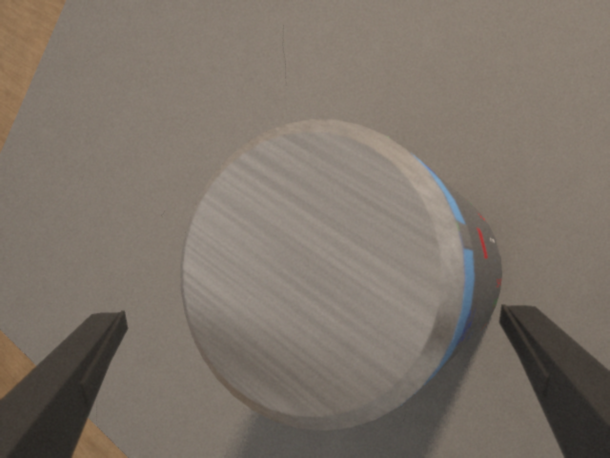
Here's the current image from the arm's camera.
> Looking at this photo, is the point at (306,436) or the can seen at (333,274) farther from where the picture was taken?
the point at (306,436)
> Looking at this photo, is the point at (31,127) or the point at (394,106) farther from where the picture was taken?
the point at (31,127)
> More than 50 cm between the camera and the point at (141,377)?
no
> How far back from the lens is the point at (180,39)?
28.4 cm
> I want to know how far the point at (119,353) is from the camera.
28.7 cm
